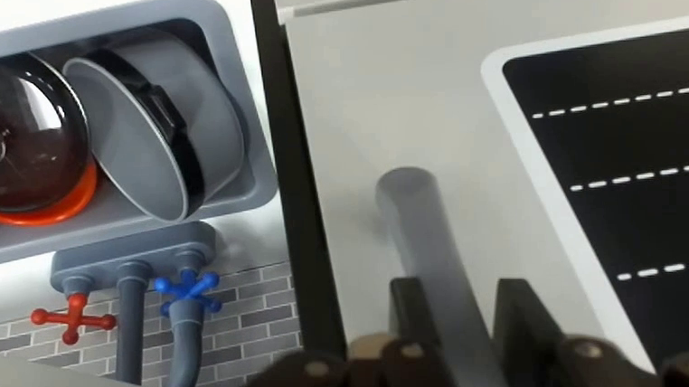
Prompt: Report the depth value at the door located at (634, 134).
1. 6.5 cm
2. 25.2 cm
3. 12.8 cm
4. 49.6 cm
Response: 2. 25.2 cm

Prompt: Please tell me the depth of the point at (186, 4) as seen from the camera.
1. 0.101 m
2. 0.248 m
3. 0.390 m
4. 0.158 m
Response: 3. 0.390 m

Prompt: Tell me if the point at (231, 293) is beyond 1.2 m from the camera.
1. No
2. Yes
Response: 1. No

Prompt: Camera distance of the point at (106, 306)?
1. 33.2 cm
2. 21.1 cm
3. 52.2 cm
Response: 3. 52.2 cm

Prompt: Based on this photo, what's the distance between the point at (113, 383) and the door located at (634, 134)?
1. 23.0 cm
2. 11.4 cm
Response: 1. 23.0 cm

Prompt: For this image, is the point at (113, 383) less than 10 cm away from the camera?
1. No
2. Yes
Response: 1. No

